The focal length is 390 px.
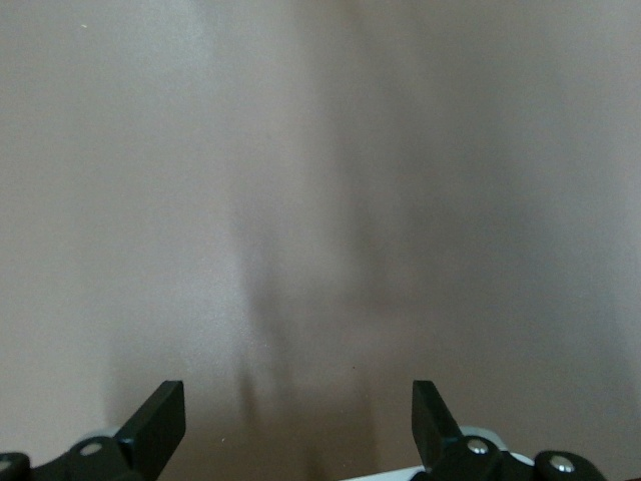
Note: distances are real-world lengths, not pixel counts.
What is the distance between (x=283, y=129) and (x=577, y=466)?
9.47 inches

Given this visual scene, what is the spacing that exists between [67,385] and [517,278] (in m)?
0.316

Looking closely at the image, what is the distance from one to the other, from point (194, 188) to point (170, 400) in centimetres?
16.3

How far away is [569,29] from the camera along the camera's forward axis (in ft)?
0.922

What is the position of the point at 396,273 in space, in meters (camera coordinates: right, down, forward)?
(0.050, 0.019, 0.268)

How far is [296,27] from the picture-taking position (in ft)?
0.905

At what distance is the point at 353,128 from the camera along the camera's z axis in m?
0.273

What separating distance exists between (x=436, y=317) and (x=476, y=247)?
0.185ft

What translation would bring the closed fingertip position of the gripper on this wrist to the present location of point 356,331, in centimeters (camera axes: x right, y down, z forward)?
(3.2, -0.3, 10.1)

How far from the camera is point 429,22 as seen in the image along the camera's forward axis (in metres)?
0.279

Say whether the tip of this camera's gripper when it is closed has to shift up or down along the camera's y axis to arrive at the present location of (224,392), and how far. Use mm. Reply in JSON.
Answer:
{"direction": "down", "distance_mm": 37}

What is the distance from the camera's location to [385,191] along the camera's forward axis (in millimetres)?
271

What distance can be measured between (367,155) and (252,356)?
0.159m

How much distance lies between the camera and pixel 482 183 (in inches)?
10.75

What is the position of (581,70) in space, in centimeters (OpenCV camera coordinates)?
(18.7, -12.6, 27.9)

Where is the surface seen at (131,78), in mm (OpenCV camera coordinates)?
(-135, -117, 271)

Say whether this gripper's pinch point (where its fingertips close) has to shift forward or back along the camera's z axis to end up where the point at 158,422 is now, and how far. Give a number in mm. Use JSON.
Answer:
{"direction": "back", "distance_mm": 34}

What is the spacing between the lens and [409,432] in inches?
10.31

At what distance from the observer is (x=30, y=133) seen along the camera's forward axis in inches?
10.54

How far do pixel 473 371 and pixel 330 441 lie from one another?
0.109 meters

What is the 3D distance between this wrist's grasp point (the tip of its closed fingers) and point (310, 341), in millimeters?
100

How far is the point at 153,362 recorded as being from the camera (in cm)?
26.1
